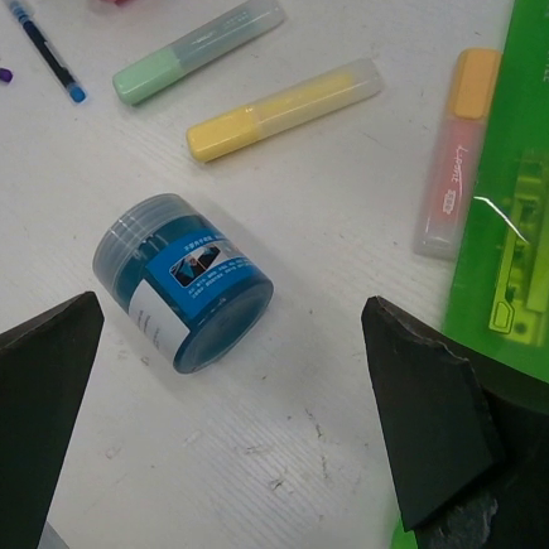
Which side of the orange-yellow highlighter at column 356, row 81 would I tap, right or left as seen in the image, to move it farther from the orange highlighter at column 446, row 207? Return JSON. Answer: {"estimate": "right"}
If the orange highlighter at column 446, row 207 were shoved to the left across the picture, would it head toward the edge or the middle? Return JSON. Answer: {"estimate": "the middle"}
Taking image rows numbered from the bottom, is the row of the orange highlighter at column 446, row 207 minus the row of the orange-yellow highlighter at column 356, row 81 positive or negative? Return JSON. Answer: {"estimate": "negative"}
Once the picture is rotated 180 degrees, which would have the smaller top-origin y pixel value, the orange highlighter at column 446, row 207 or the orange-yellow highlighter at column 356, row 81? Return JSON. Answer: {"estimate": "the orange highlighter"}
